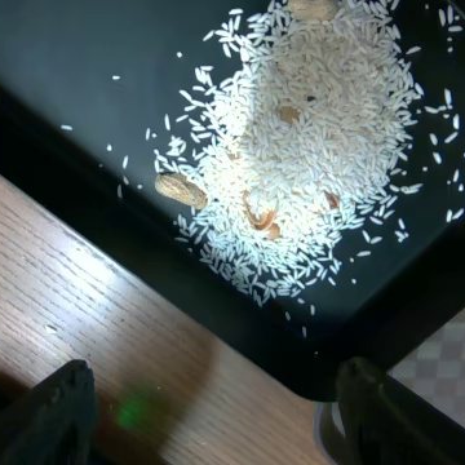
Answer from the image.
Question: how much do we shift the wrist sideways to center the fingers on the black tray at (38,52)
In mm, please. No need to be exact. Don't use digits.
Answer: eighty-two millimetres to the left

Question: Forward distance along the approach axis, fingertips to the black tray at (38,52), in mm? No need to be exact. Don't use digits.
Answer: one hundred forty-three millimetres

